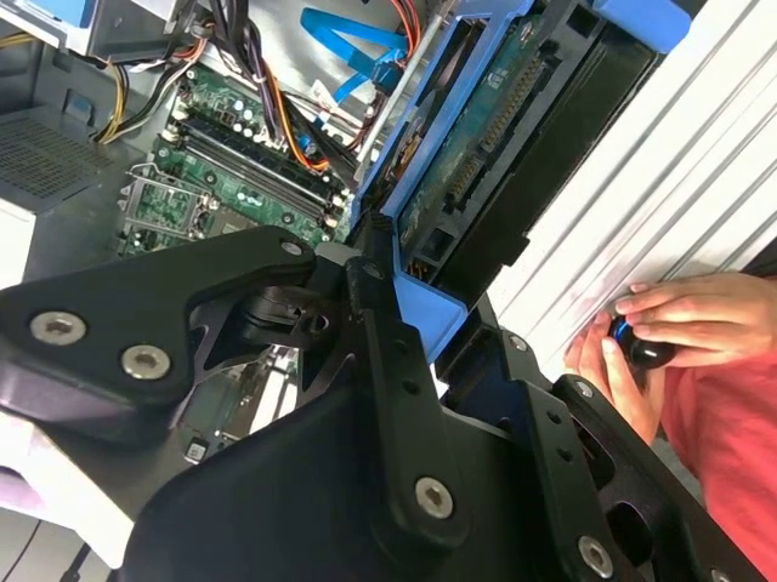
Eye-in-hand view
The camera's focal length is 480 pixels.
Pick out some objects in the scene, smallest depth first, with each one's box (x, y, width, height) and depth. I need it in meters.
1. blue flat cable: [300, 7, 108, 96], 0.260 m
2. green motherboard: [120, 67, 230, 189], 0.420 m

